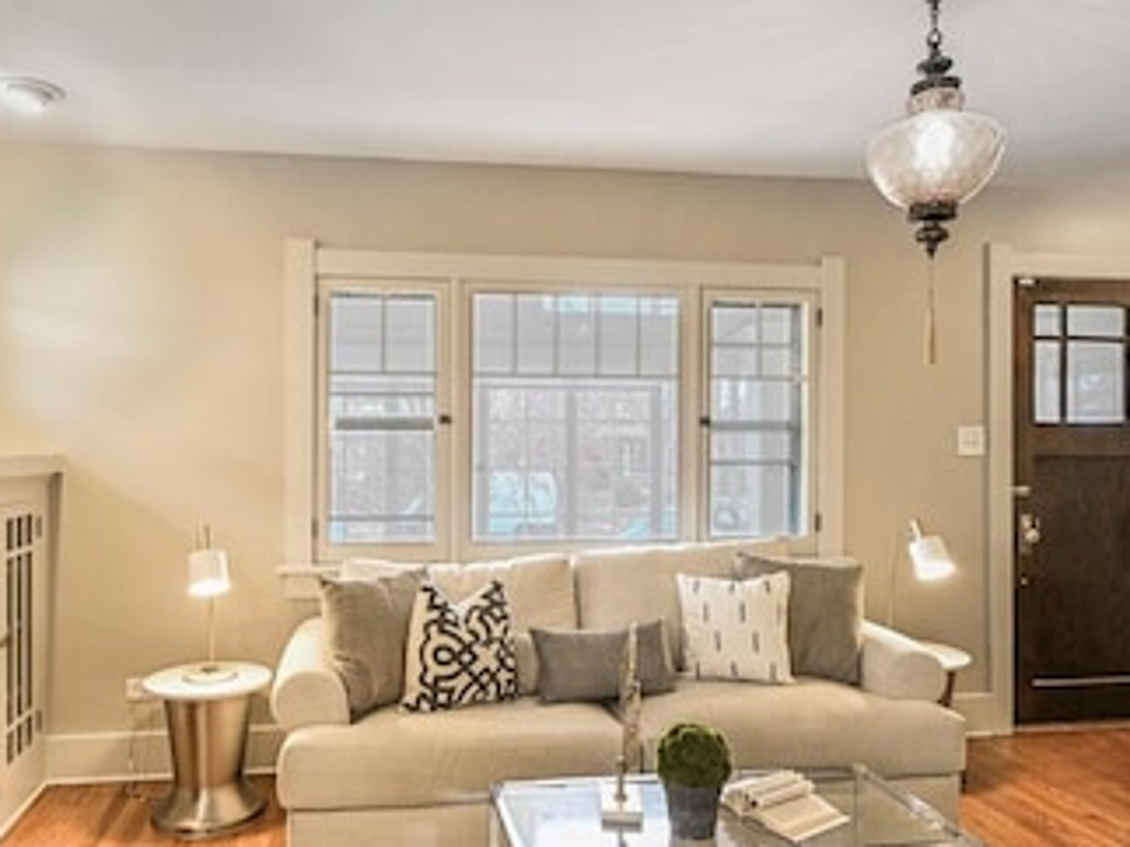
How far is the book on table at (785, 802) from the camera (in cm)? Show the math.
Edges: (739, 779), (836, 829)
Actual size ≈ 27.0 cm
Size in pixels = sqrt((836 - 739)^2 + (829 - 779)^2) = 109 px
Focal length ≈ 960 px
Depth = focal length * actual size / size in pixels = 960 * 27.0 / 109 = 237.8 cm
